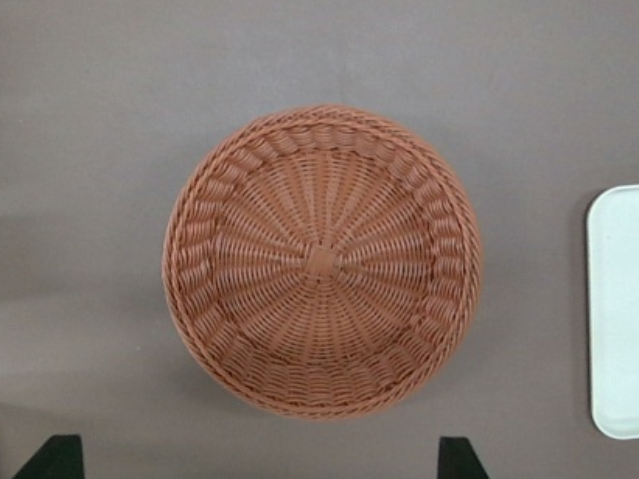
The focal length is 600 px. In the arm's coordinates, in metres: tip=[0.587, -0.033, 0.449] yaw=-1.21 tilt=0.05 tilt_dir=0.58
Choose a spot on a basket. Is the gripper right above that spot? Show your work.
Basket: at (322, 268)
Where the gripper would land: (300, 254)
Gap right in the picture ≈ 0.021 m
Gap up in the picture ≈ -0.014 m
Picture right, in the arm's axes = (cos(yaw), sin(yaw)) = (cos(-1.21), sin(-1.21)) = (0.353, -0.936)
Picture up, in the arm's axes = (-sin(yaw), cos(yaw)) = (0.936, 0.353)
Move = gap right × picture right + gap up × picture up = 0.021 × (0.353, -0.936) + (-0.014) × (0.936, 0.353) = (-0.006, -0.025) m
Target = tip + move = (0.587, -0.033) + (-0.006, -0.025) = (0.581, -0.058) m
Length of the move = √((-0.006)² + (-0.025)²) = 0.026 m
Lined up (within 0.02 m)? 0.026 ≥ 0.02, so no
